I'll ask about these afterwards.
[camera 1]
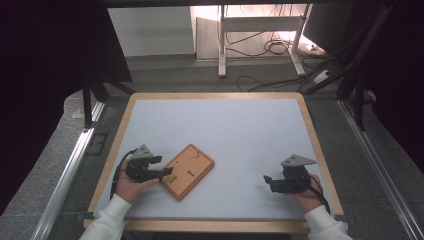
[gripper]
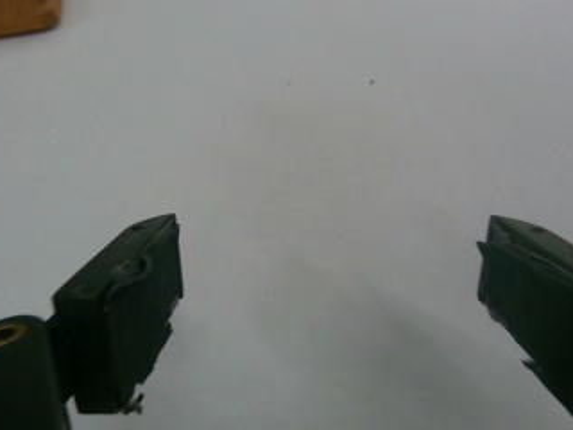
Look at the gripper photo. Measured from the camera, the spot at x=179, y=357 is 4.9 inches away.
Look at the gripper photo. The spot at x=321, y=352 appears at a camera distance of 4.9 inches.
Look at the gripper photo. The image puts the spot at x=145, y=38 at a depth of 7.9 inches.
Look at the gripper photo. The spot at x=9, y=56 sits 7.7 inches from the camera.
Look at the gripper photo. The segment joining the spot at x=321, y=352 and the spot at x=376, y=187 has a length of 2.7 inches.
